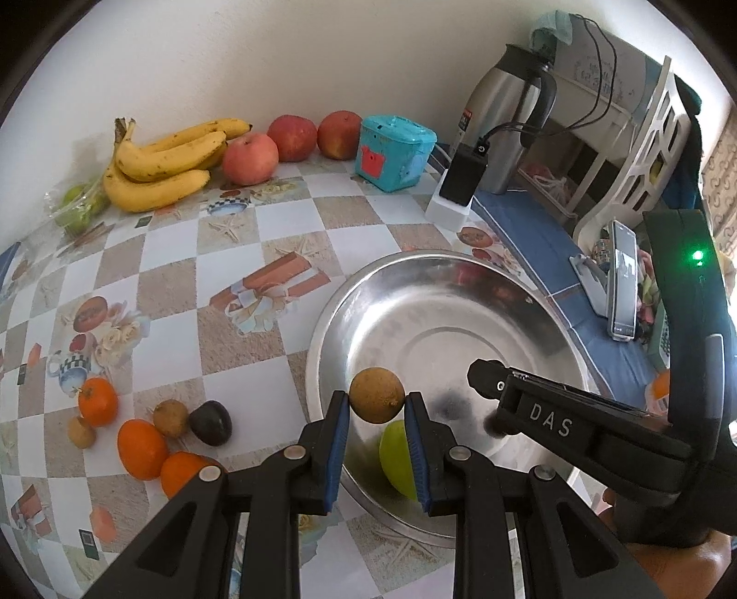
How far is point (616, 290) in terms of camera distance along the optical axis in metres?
0.276

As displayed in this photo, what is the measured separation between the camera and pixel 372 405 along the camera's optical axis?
11.4cm

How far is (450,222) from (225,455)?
0.323m

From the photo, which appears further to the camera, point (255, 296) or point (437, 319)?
point (437, 319)

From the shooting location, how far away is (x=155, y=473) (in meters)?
0.116

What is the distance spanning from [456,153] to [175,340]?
32.2cm

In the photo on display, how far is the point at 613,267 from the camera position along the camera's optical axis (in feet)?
0.902

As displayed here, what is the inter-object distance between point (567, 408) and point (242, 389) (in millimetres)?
189

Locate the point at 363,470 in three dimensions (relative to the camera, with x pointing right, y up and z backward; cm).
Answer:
(-0.6, -8.7, -15.3)

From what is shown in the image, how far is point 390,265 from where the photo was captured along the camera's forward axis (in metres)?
0.222

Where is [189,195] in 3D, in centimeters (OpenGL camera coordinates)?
(-23.5, 16.5, -27.8)

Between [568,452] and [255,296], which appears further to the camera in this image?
[255,296]

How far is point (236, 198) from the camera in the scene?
11.07 inches

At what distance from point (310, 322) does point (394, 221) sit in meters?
0.162

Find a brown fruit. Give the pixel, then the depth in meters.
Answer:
(377, 395), 0.113 meters

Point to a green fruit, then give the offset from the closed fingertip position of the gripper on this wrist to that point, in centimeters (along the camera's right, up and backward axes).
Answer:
(397, 456), offset (1.4, -4.1, -1.9)

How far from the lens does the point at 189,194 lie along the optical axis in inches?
10.36

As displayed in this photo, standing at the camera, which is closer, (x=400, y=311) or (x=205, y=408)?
(x=205, y=408)

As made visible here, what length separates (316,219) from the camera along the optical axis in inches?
11.05
